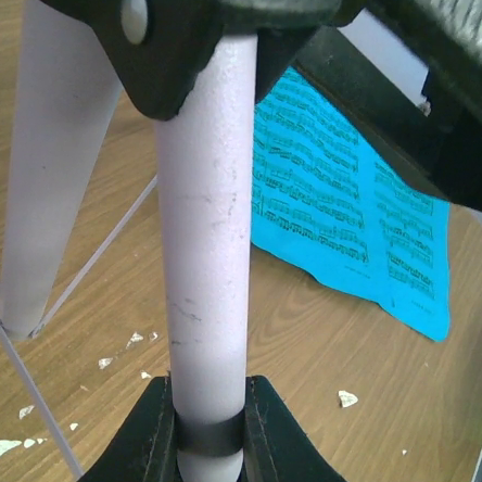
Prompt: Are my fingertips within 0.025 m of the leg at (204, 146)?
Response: no

